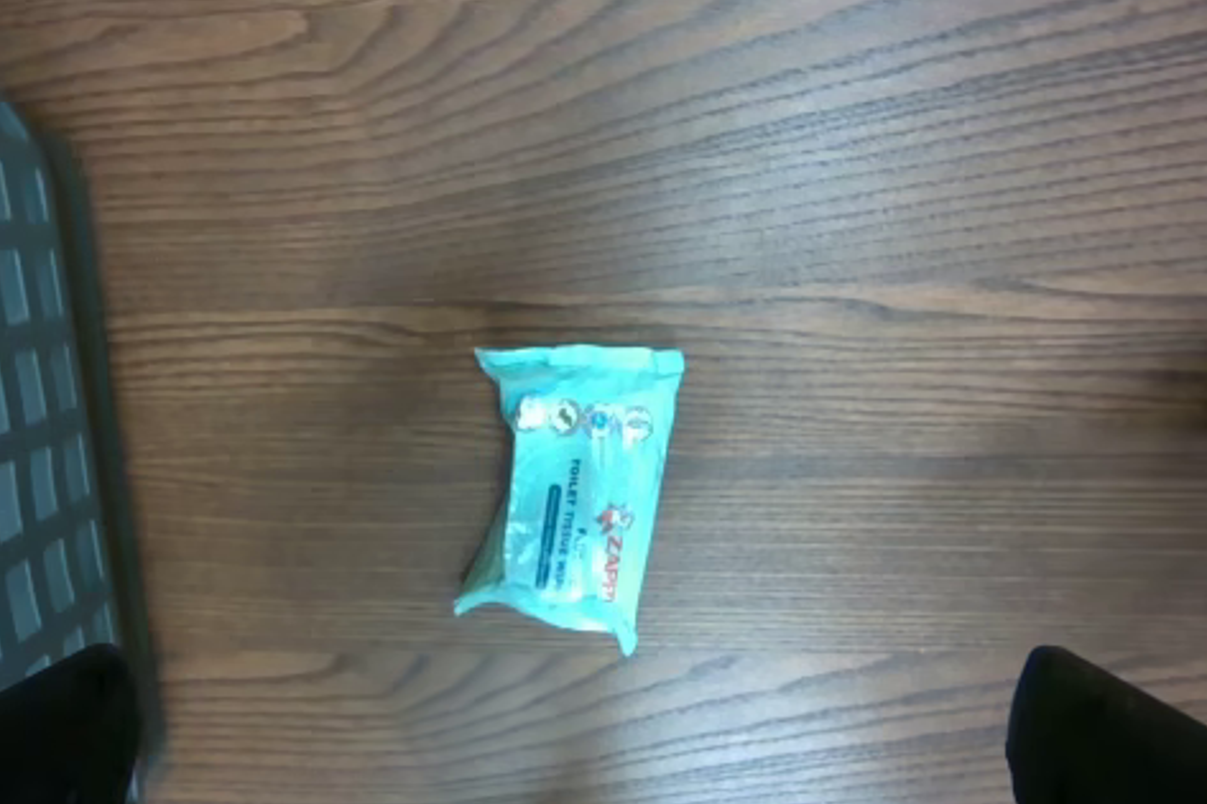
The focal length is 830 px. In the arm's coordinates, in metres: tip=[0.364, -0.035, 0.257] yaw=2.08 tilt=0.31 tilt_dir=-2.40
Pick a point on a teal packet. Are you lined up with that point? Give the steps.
Teal packet: at (588, 396)
Where the gripper would land: (603, 387)
Offset right in the picture ≈ -0.007 m
Offset up in the picture ≈ -0.004 m
Picture right, in the arm's axes = (cos(yaw), sin(yaw)) = (cos(2.08), sin(2.08)) = (-0.487, 0.873)
Picture up, in the arm's axes = (-sin(yaw), cos(yaw)) = (-0.873, -0.487)
Move = offset right × picture right + offset up × picture up = -0.007 × (-0.487, 0.873) + (-0.004) × (-0.873, -0.487) = (0.007, -0.004) m
New position = tip + move = (0.364, -0.035) + (0.007, -0.004) = (0.371, -0.039) m
Length of the move = √(0.007² + (-0.004)²) = 0.008 m
Lined up (within 0.02 m)? 0.008 < 0.02, so yes
